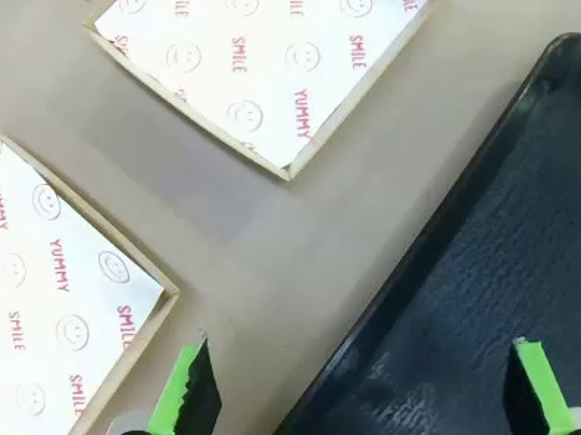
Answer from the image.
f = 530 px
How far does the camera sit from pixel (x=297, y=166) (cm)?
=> I'd say 23.9 cm.
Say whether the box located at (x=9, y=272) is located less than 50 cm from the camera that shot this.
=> Yes.
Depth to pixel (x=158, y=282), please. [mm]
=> 241 mm from the camera.
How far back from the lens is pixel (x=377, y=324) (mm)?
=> Maybe 229 mm.
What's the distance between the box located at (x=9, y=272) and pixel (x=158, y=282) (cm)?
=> 8.2 cm
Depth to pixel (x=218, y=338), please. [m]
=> Its depth is about 0.244 m.
